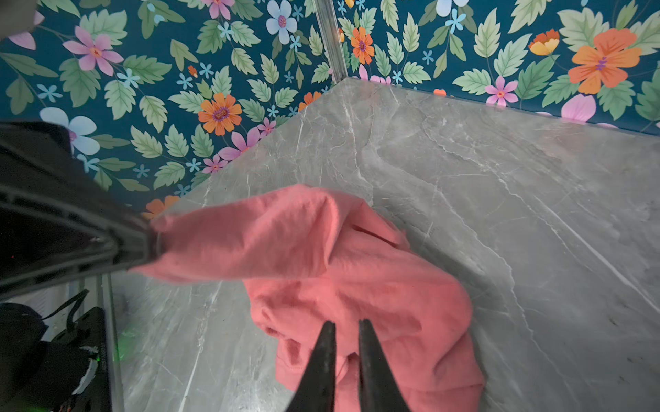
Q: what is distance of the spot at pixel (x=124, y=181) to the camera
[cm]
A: It's roughly 51.4 cm from the lens.
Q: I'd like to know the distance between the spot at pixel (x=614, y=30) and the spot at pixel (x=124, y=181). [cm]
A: Best guess: 90.5 cm.
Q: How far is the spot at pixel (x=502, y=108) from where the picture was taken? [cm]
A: The spot at pixel (x=502, y=108) sits about 46.2 cm away.
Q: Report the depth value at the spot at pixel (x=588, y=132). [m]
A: Roughly 0.359 m from the viewpoint.
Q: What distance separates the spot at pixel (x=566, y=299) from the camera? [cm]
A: It's roughly 23.7 cm from the lens.
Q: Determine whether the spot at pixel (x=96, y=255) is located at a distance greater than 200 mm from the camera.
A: Nope
